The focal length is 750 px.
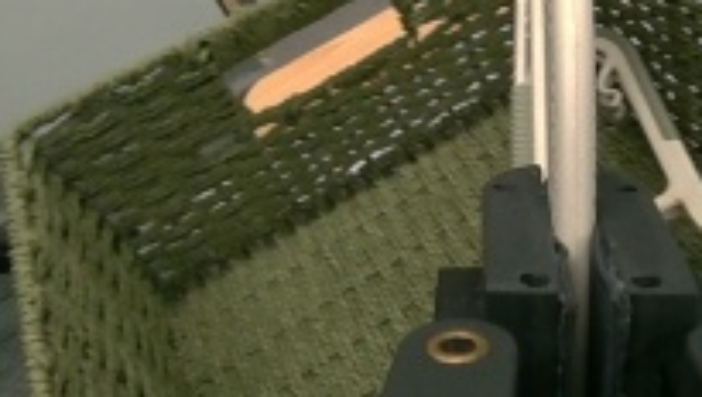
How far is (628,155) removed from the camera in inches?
13.28

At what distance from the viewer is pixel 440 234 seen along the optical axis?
353 mm

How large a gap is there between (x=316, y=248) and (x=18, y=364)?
1059 millimetres

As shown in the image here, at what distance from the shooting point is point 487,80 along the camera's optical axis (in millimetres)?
388

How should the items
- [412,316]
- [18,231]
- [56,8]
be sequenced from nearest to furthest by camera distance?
1. [18,231]
2. [412,316]
3. [56,8]

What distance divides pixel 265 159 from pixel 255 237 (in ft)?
0.157

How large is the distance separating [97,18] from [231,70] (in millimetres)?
1162

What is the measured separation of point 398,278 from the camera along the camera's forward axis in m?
0.347

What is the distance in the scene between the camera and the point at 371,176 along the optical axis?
39.0 centimetres

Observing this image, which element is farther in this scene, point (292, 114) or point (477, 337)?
point (292, 114)

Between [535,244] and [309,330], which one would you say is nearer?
[535,244]

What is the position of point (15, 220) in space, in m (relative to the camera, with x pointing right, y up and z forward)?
(-0.113, -0.008, 0.280)

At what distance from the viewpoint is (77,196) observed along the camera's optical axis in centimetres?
33.4

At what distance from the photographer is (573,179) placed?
0.293ft

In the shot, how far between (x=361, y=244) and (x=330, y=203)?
3.3 cm

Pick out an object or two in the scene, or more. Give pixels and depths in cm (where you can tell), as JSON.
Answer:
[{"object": "cream-white plastic clothes hanger", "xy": [566, 49]}, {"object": "basket", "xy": [320, 100], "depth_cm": 35.5}]

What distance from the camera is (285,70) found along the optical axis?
0.483 m

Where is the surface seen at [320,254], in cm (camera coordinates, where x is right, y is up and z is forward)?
(-1.3, -2.8, 37.3)
